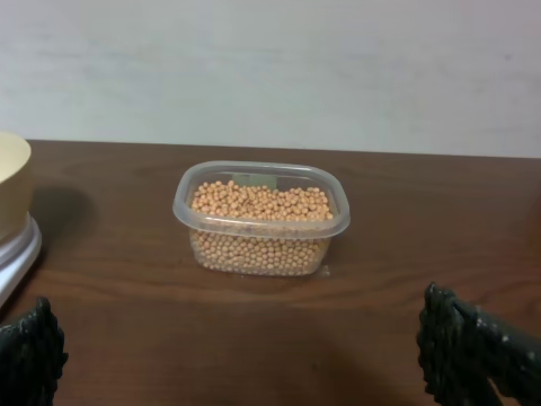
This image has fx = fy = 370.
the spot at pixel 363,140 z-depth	643 mm
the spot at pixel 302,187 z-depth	398 mm
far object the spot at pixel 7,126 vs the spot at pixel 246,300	The spot at pixel 7,126
